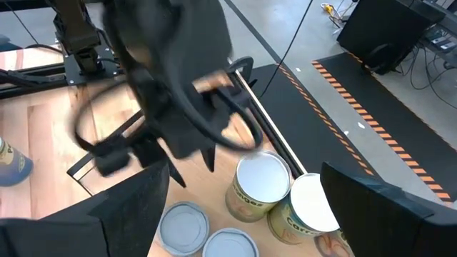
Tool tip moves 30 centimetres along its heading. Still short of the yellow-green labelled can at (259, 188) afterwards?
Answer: no
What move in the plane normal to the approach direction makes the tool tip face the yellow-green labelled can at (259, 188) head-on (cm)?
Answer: right: 2.7 centimetres / down: 10.2 centimetres
